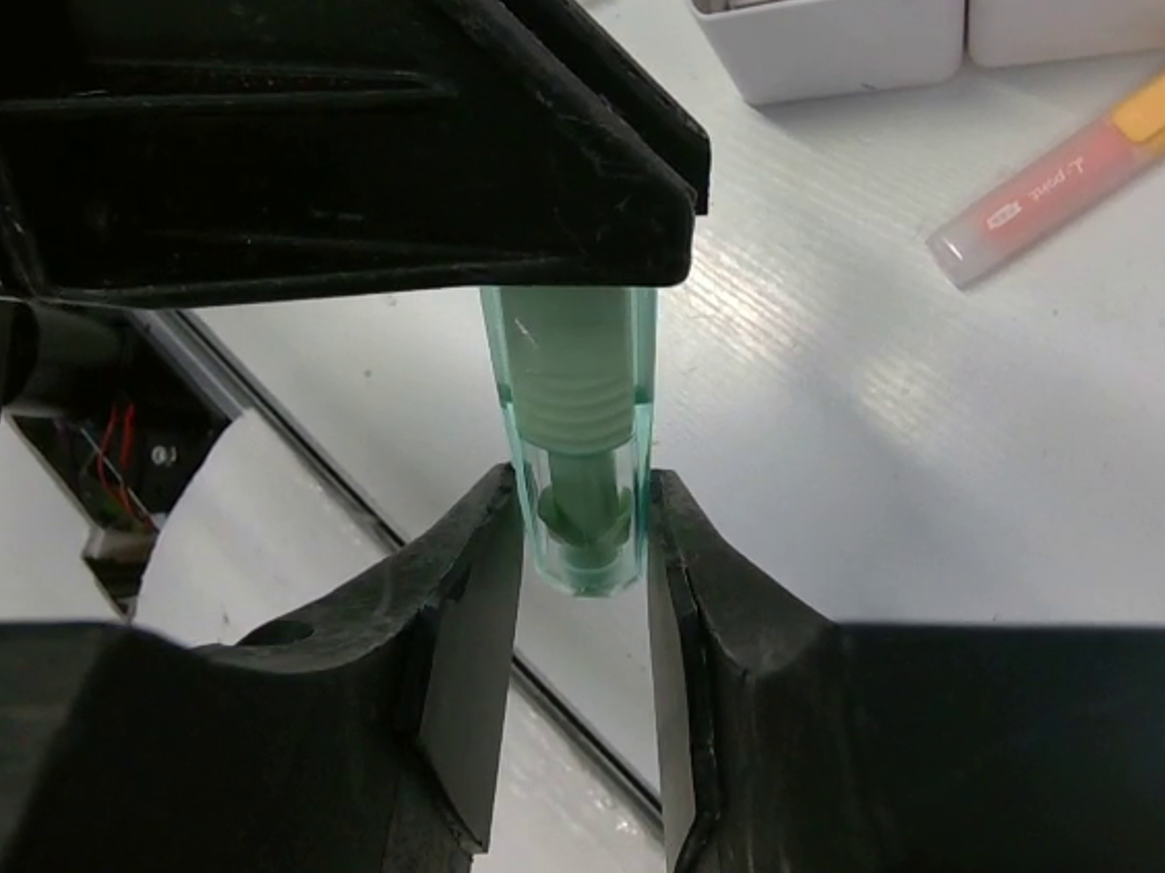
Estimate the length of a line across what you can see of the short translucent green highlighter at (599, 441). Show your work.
Real span ≈ 2.3 cm
Edges: (512, 441), (650, 441)
Span in the image = 650 − 512 = 138 px
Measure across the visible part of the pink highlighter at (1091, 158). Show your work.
Real span ≈ 2.4 cm
Edges: (1076, 136), (1114, 192)
Span in the image = √((1114 − 1076)² + (192 − 136)²) = 68 px
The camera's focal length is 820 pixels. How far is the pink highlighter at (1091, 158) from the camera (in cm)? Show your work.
Depth = focal length × real span ÷ span in the image = 820 × 2.4 ÷ 68 = 28.9 cm
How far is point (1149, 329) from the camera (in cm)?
28.0
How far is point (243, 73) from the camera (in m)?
0.094
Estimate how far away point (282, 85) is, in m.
0.095
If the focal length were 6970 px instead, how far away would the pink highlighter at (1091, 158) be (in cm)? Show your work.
Depth = focal length × real span ÷ span in the image = 6970 × 2.4 ÷ 68 = 246.0 cm
